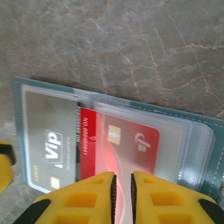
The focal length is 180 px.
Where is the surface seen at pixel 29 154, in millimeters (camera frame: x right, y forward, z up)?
(-70, 161, -37)

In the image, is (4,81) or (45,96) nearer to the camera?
(45,96)

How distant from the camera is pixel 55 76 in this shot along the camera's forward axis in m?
0.139

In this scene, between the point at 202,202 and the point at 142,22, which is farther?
the point at 142,22

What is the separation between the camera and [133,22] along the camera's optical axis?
0.100 metres

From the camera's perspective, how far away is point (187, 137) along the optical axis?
91 mm

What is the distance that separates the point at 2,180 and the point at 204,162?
10.5cm

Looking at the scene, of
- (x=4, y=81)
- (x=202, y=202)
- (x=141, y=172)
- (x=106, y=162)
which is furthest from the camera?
(x=4, y=81)

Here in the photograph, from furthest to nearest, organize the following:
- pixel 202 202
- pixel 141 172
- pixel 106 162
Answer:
1. pixel 106 162
2. pixel 141 172
3. pixel 202 202

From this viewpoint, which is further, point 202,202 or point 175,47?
point 175,47

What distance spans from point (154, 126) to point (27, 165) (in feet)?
0.417

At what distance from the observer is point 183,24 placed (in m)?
0.089

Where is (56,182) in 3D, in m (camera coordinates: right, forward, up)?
(-0.046, 0.154, -0.059)

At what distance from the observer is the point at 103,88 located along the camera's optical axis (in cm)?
12.1

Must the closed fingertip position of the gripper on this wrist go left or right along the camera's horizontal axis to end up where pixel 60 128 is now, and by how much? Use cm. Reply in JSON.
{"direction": "left", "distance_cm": 4.3}

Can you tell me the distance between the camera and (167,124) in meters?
0.094

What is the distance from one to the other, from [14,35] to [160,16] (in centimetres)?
11.7

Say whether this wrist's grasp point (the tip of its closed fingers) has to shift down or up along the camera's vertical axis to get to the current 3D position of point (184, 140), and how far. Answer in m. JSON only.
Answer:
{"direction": "up", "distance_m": 0.020}

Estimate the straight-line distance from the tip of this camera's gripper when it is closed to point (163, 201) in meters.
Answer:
0.027

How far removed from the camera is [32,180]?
0.553 feet

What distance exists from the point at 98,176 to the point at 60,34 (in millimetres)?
98

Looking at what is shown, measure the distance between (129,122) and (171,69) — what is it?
0.038 m

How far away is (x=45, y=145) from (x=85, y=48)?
83mm

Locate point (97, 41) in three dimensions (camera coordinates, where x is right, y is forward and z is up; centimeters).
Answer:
(-0.9, 11.4, 4.4)

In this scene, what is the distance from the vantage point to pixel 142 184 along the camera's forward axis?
7.4 centimetres

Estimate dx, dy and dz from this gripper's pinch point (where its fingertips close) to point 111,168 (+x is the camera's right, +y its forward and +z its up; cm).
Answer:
(-0.6, 2.5, -0.2)

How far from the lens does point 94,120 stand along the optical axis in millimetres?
117
